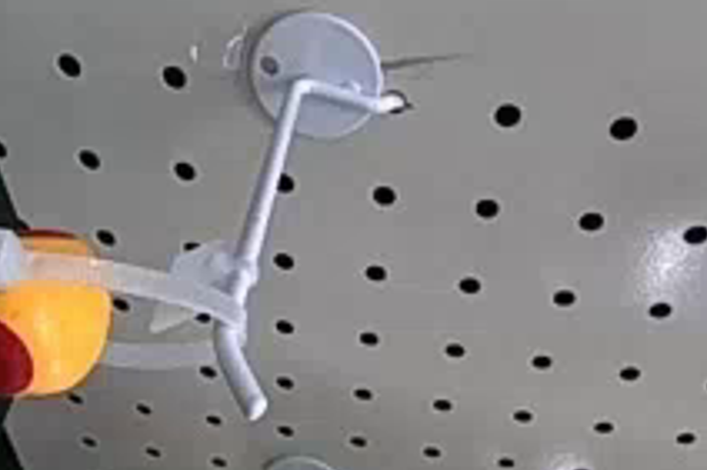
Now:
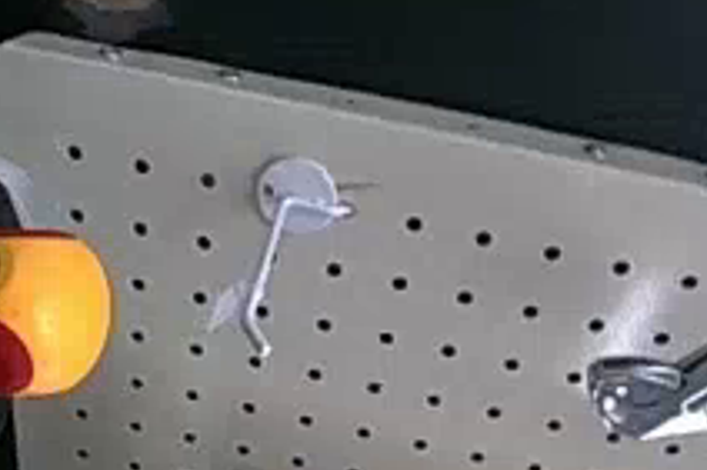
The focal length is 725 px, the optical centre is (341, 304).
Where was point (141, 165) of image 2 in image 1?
[68, 63]
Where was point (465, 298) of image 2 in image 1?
[591, 222]
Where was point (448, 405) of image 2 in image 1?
[563, 366]
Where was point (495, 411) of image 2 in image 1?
[631, 372]
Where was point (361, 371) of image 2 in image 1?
[436, 331]
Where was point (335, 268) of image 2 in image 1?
[385, 193]
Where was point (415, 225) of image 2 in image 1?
[509, 116]
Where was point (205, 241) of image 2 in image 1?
[185, 168]
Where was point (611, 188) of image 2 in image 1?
out of view
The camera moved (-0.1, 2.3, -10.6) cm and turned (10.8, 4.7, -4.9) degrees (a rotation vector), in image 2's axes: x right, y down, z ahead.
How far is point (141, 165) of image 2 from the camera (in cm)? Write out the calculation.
Same point in image 1: (68, 63)
Lens distortion: small
Corrected for the turn = (68, 63) rotated by (-10.8, -4.7, 4.9) degrees = (28, 178)
Disparity in x = 28 − 141 = -113 px
Pixels from centre = 28 − 341 = -313 px
Depth = (focal length × move right − pixels from centre × move ahead) / disparity = (725 × (-0.1) − (-313) × (-10.6)) / (-113) = (-72.5 − 3317.8) / (-113) = -3390.3 / (-113) = 30.0 cm
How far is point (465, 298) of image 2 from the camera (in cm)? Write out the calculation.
Same point in image 1: (591, 222)
Lens distortion: small
Corrected for the turn = (591, 222) rotated by (-10.8, -4.7, 4.9) degrees = (526, 378)
Disparity in y = 378 − 298 = 80 px
Pixels from centre = 378 − 304 = 74 px
Depth = (focal length × move down − pixels from centre × move ahead) / disparity = (725 × 2.3 − 74 × (-10.6)) / 80 = (1667.5 − (-784.4)) / 80 = 2451.9 / 80 = 30.6 cm
